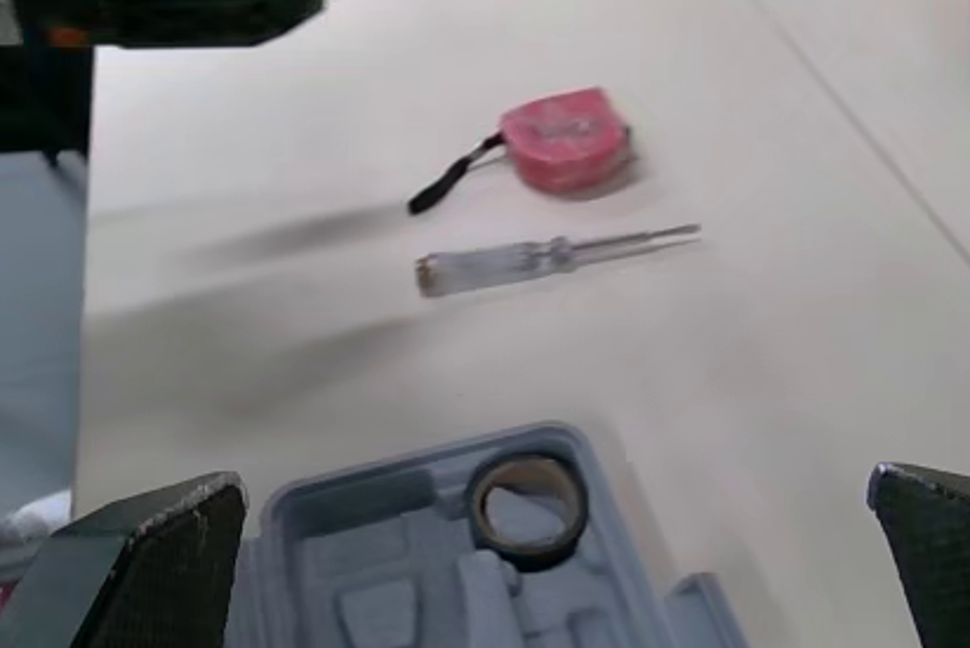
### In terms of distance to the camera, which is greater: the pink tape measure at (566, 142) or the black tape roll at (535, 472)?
the pink tape measure

